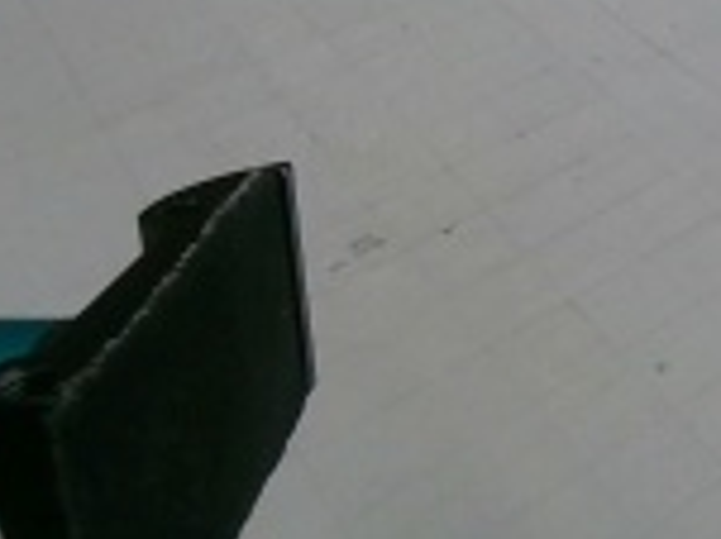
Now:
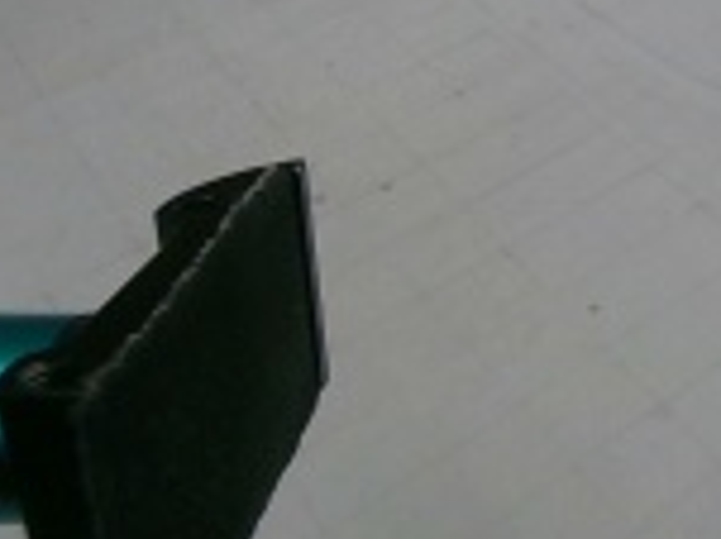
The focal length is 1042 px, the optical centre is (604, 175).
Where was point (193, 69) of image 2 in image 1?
[253, 101]
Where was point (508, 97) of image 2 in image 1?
[572, 138]
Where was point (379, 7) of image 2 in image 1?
[440, 39]
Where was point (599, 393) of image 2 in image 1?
[667, 458]
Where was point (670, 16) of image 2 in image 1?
out of view
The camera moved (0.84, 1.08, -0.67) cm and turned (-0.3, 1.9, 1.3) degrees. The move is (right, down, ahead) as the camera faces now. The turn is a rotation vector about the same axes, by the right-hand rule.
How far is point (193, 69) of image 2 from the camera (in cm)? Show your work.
Same point in image 1: (253, 101)
Lens distortion: small
Corrected for the turn = (253, 101) rotated by (0.3, -1.9, -1.3) degrees = (212, 103)
Shift in y = 103 - 69 = 34 px
Pixels from centre = 103 - 175 = -72 px
Depth = (focal length * move down - pixels from centre * move ahead) / shift = (1042 * 1.08 - (-72) * (-0.67)) / 34 = (1125.36 - 48.24) / 34 = 1077.12 / 34 = 31.7 cm
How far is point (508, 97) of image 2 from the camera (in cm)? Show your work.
Same point in image 1: (572, 138)
Lens distortion: small
Corrected for the turn = (572, 138) rotated by (0.3, -1.9, -1.3) degrees = (536, 134)
Shift in y = 134 - 97 = 37 px
Pixels from centre = 134 - 175 = -41 px
Depth = (focal length * move down - pixels from centre * move ahead) / shift = (1042 * 1.08 - (-41) * (-0.67)) / 37 = (1125.36 - 27.47) / 37 = 1097.89 / 37 = 29.7 cm
